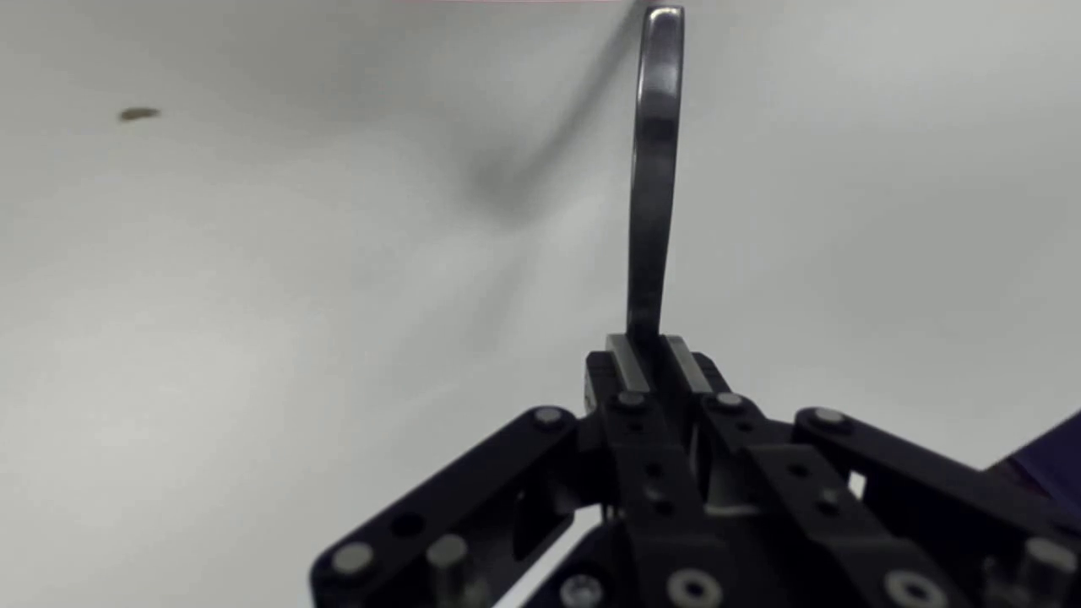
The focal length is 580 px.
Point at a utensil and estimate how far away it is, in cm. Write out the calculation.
Location: (655, 170)
Endpoints: (632, 172), (675, 176)
Size in pixels = √((675 − 632)² + (176 − 172)²) = 43 px
Real size ≈ 1.1 cm
Distance = focal length × real size ÷ size in pixels = 580 × 1.1 ÷ 43 = 14.8 cm
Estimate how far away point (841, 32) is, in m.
0.171
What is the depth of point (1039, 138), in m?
0.243
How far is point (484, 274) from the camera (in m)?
0.186
